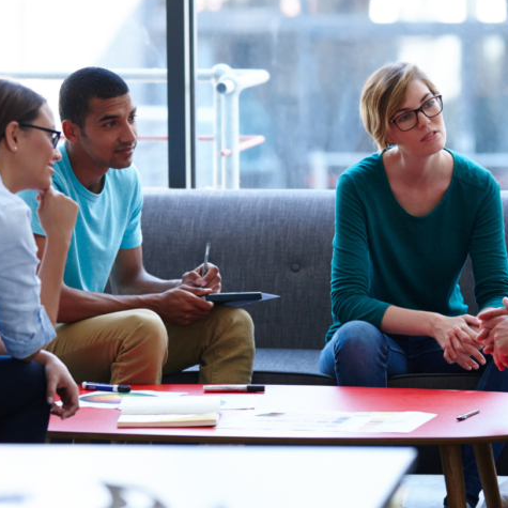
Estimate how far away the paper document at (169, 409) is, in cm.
476.1
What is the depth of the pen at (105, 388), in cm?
501.5
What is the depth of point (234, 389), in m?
5.008
